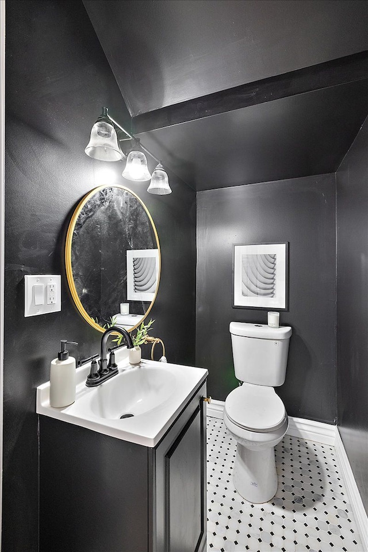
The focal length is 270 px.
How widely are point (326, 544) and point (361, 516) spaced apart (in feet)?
0.75

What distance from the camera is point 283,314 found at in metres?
2.19

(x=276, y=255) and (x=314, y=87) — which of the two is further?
(x=276, y=255)

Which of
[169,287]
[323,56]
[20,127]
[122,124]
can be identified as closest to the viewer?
[20,127]

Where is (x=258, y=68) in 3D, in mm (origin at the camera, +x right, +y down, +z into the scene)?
(344, -961, 1243)

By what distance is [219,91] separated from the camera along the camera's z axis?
1.35m

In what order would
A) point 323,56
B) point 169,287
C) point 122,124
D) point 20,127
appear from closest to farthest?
1. point 20,127
2. point 323,56
3. point 122,124
4. point 169,287

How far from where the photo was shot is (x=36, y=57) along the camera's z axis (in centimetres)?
96

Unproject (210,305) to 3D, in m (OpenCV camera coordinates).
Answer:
(0.24, 0.26, 2.44)

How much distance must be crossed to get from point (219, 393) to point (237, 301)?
2.77ft

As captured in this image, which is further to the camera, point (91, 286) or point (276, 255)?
point (276, 255)

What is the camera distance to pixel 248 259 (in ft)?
7.48

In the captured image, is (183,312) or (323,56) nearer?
(323,56)

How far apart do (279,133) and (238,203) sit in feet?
2.73

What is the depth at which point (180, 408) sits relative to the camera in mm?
935

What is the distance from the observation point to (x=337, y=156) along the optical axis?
1.78m

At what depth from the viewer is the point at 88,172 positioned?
1199 millimetres

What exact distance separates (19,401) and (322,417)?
2119 mm

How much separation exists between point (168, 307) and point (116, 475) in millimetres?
1207

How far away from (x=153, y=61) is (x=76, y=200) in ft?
2.55

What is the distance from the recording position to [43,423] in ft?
3.13

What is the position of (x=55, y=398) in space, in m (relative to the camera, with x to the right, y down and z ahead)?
(-0.43, 0.41, 0.91)

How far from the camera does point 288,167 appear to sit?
1953 mm
